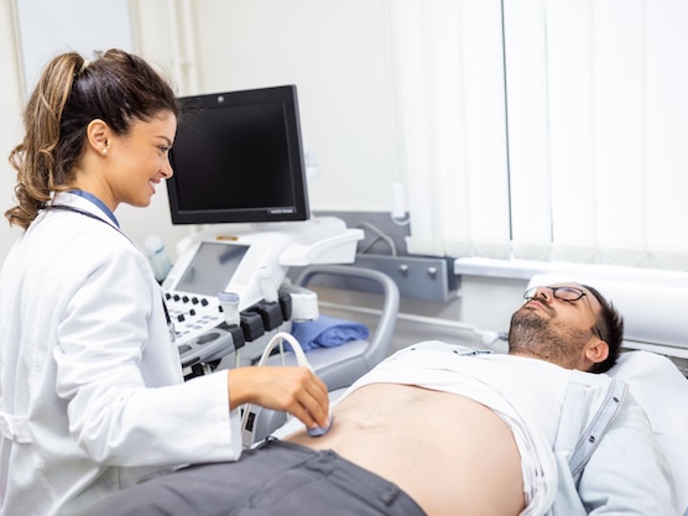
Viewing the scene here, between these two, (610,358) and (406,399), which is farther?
(610,358)

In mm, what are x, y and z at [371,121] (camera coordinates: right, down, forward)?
(96, -473, 2193)

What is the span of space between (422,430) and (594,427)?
0.38 meters

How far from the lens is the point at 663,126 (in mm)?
1607

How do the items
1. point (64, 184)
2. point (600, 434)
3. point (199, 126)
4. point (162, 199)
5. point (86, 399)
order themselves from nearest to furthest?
point (86, 399)
point (64, 184)
point (600, 434)
point (199, 126)
point (162, 199)

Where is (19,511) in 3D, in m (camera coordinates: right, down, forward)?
(-0.55, 0.43, 1.05)

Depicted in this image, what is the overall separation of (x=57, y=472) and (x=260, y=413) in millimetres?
649

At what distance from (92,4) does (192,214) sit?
0.98 meters

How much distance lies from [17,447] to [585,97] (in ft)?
5.09

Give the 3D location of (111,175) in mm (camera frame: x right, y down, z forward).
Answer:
(-385, -138, 1039)

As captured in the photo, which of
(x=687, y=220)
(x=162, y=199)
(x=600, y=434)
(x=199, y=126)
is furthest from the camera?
(x=162, y=199)

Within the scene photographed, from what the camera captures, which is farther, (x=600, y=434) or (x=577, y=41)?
(x=577, y=41)

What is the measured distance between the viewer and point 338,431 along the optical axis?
1140 mm

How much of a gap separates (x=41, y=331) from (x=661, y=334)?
1405 millimetres

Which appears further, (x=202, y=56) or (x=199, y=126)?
(x=202, y=56)

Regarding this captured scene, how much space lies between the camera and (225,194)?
6.64 feet

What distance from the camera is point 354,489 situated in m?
0.95

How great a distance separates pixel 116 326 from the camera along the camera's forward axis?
0.88m

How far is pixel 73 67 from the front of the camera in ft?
3.39

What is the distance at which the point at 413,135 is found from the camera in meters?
2.05

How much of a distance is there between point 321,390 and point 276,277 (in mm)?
935

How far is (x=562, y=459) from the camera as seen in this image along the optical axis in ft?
4.00

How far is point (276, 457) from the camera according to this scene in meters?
1.03
